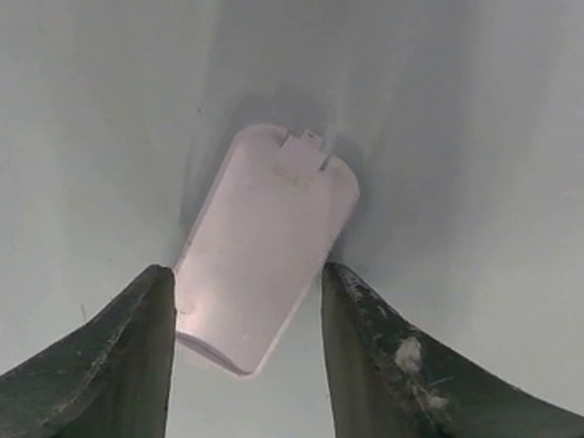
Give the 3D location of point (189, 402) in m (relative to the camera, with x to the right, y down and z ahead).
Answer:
(-0.025, 0.045, 0.174)

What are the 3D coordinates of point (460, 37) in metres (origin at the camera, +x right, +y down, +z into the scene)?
(0.028, -0.031, 0.122)

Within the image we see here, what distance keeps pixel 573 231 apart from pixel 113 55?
9.3 centimetres

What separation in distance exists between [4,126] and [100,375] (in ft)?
0.284

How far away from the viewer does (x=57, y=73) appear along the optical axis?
144 millimetres

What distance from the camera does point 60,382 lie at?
0.084 metres

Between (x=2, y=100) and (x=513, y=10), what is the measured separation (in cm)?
10.4

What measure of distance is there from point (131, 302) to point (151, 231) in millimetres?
40

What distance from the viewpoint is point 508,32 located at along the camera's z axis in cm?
12.0

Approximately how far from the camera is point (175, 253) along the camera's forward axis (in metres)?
0.156

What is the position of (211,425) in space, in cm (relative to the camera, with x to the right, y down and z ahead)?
(-2.0, 5.1, 17.6)

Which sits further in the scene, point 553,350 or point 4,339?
point 4,339

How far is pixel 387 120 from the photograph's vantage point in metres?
0.131

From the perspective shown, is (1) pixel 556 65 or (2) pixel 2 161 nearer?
(1) pixel 556 65

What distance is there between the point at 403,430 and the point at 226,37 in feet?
0.273

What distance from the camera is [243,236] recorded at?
14.6 cm

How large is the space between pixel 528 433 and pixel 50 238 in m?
0.124

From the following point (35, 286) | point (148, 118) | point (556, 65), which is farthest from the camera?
point (35, 286)

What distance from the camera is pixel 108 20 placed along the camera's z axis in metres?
0.136

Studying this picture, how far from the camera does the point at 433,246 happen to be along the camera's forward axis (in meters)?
0.140

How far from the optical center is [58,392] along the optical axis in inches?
3.19

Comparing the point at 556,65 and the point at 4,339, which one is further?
the point at 4,339

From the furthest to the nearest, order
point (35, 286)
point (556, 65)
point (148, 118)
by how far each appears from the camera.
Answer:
point (35, 286)
point (148, 118)
point (556, 65)
